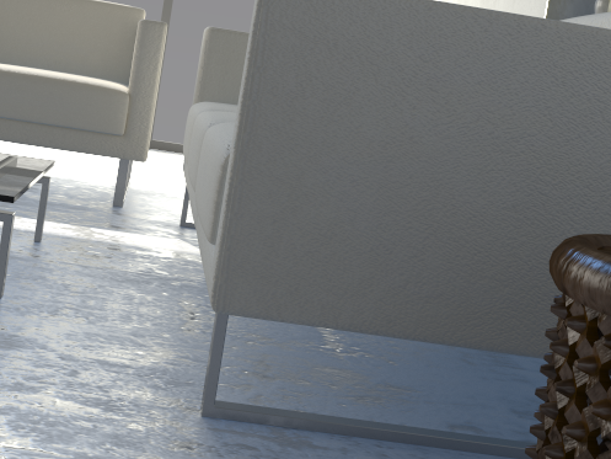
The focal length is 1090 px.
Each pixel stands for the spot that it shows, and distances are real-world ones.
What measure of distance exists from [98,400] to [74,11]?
2627 millimetres

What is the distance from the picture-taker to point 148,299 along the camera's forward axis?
2.14 metres

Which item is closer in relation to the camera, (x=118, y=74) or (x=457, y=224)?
(x=457, y=224)

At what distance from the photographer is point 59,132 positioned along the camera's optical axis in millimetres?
3313

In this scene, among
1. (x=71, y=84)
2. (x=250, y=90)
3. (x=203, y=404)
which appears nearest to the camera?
(x=250, y=90)

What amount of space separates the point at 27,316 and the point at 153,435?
1.82 ft

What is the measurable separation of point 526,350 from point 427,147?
0.98ft

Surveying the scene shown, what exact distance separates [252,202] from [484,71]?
0.34 m

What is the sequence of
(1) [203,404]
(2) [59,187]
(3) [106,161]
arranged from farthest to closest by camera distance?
(3) [106,161] > (2) [59,187] > (1) [203,404]

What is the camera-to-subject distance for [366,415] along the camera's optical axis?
162 cm

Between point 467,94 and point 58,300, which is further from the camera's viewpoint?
point 58,300

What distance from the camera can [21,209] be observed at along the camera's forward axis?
3.00 m

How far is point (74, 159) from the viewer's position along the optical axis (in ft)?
15.3

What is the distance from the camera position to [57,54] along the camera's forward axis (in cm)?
385

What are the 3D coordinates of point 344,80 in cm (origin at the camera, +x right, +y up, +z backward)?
(5, 19, -138)

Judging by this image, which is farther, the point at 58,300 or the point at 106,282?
the point at 106,282

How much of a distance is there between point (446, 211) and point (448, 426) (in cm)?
38

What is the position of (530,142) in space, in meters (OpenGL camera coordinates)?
(0.29, 0.11, -1.43)

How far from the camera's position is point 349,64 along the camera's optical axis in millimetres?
1381

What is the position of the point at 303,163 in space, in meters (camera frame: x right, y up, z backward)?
(0.00, 0.08, -1.39)

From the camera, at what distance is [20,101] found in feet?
10.7

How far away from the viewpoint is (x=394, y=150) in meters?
1.41

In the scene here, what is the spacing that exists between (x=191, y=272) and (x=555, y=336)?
1525mm
